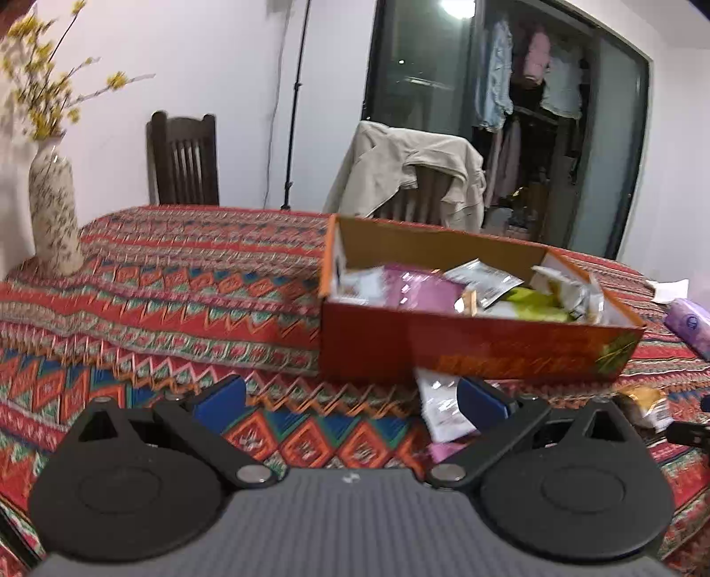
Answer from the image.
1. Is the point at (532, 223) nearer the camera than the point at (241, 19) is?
no
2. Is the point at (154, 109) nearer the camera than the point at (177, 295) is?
no
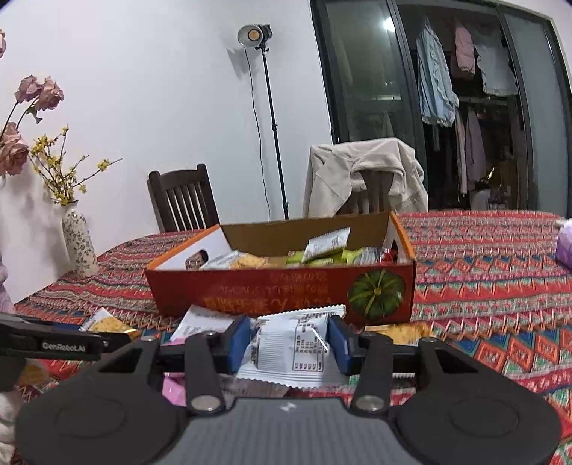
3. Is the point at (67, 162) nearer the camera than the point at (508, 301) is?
no
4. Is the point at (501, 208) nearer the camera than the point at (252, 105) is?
no
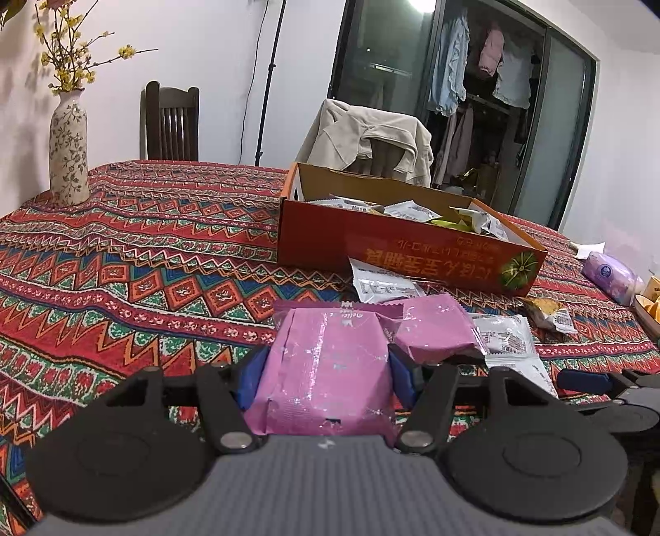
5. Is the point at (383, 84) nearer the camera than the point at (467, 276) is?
no
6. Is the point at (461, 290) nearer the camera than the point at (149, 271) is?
no
